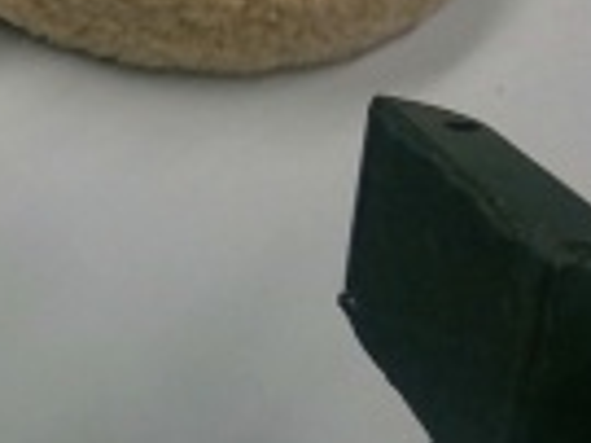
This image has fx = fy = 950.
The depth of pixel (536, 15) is 9.0 inches.
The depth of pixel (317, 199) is 7.3 inches.
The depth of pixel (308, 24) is 7.6 inches.
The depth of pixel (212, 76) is 8.0 inches.
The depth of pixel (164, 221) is 6.9 inches.
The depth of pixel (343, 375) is 6.4 inches.
